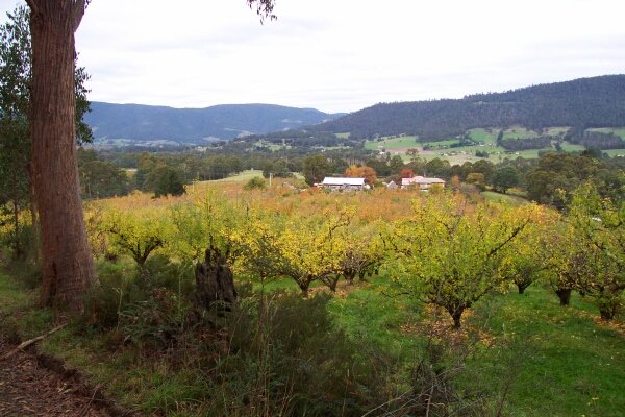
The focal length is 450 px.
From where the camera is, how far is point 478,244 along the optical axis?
28.4ft

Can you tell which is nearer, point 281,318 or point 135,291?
point 281,318

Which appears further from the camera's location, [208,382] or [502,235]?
[502,235]

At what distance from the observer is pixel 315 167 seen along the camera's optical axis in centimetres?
5753

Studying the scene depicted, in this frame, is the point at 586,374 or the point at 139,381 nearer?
the point at 139,381

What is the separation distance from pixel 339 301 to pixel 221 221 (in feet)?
17.4

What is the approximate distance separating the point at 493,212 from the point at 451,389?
13.9m

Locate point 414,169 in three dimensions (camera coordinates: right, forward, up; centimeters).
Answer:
(1598, 7106, 615)

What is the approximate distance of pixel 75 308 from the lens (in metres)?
5.80

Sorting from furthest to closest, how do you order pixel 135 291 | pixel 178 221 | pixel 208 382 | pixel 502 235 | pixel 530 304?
pixel 178 221
pixel 530 304
pixel 502 235
pixel 135 291
pixel 208 382

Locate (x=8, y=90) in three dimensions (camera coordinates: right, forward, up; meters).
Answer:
(-7.42, 11.03, 2.89)

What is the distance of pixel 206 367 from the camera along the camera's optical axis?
148 inches

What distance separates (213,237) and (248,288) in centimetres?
928

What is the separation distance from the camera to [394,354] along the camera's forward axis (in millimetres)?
4191

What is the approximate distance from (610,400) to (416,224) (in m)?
4.51

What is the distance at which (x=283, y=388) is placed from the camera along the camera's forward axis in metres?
3.43

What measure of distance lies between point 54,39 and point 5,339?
3.67 m

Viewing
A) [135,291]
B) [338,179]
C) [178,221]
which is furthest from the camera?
[338,179]

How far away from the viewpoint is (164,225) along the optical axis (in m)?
15.2

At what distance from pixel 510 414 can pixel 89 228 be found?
622 inches

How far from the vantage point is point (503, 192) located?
1799 inches

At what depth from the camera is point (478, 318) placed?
4.16 meters

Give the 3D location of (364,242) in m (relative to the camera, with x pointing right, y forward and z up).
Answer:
(1.58, 13.80, -1.03)
